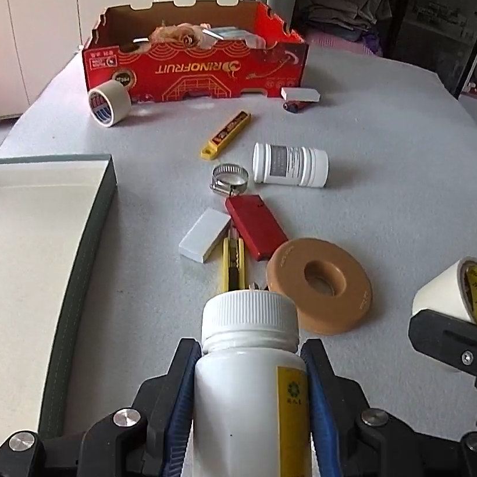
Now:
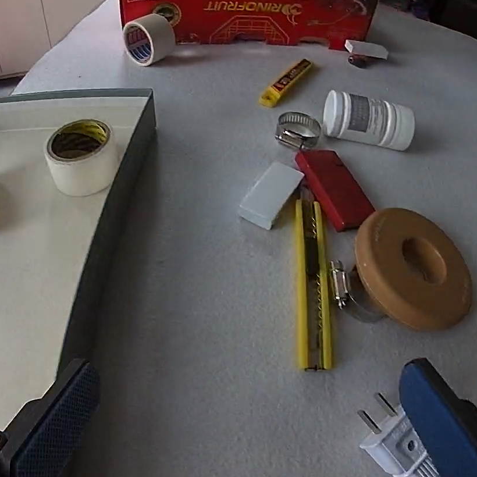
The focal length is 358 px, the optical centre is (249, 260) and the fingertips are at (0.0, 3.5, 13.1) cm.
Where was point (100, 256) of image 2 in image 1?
[76, 289]
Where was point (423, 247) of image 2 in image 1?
[327, 267]
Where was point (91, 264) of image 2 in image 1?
[69, 296]
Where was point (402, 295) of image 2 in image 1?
[301, 307]
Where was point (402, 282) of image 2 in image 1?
[301, 296]
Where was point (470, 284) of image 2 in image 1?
[371, 295]
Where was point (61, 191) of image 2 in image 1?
[42, 240]
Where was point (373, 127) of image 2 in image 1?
[291, 171]
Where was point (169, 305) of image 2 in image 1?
[127, 322]
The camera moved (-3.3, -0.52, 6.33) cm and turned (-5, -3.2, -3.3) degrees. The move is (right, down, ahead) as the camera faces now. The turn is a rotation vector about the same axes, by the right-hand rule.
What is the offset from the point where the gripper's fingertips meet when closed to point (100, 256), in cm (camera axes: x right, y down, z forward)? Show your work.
In image 1: (76, 289)
Lens distortion: too large to triangulate
Depth by eye: about 17.7 cm
Right of the camera: about -7.9 cm
Down from the camera: about -0.2 cm
Offset = (right, down, depth) - fingertips = (-7.9, -0.2, 17.7) - (0.0, 3.5, 13.1) = (-7.9, -3.7, 4.6) cm
Is that point where the fingertips would close? no
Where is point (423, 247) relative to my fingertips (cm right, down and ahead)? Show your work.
In image 1: (327, 267)
Lens distortion: too large to triangulate
Depth by eye: about 20.6 cm
Right of the camera: about 10.9 cm
Down from the camera: about -0.8 cm
Offset = (right, down, depth) - fingertips = (10.9, -0.8, 20.6) - (0.0, 3.5, 13.1) = (10.9, -4.3, 7.5) cm
Is that point where the fingertips would close? no
